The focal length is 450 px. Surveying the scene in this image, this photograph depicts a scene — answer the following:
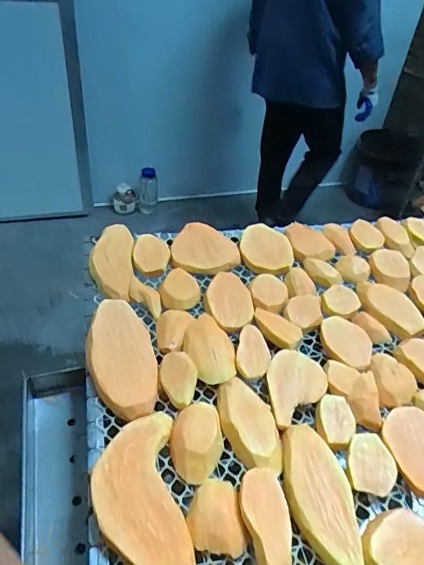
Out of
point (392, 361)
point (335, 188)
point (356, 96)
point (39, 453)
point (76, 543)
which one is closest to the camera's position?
point (76, 543)

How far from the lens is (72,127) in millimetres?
2060

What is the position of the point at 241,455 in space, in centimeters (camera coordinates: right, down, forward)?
(3.4, 20.2, 52.0)

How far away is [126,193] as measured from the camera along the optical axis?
2252 mm

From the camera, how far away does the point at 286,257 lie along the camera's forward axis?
2.526 feet

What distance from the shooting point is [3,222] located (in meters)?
2.136

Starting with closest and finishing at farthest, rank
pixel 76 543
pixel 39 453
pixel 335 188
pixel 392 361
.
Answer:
pixel 76 543 < pixel 39 453 < pixel 392 361 < pixel 335 188

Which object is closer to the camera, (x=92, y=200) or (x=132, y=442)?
(x=132, y=442)

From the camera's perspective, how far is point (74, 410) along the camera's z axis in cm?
60.0

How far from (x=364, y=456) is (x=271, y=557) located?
16.4 centimetres

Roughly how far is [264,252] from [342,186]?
2.058 metres

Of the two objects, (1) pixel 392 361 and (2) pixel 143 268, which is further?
(2) pixel 143 268

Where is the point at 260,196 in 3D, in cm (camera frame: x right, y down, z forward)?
(24.1, -42.7, 222.0)

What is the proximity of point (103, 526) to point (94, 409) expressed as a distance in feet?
0.460

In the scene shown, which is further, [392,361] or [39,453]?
[392,361]

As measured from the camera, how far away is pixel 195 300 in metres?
0.684

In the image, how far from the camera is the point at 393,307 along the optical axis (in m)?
0.710

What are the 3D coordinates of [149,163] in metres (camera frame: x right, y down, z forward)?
(-0.303, -0.581, 2.163)

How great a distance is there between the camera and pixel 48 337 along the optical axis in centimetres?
197.4

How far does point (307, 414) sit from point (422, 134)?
1.898m

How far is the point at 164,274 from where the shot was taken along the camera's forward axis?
720mm

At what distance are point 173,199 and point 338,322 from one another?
1.854m

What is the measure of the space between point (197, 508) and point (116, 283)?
345mm
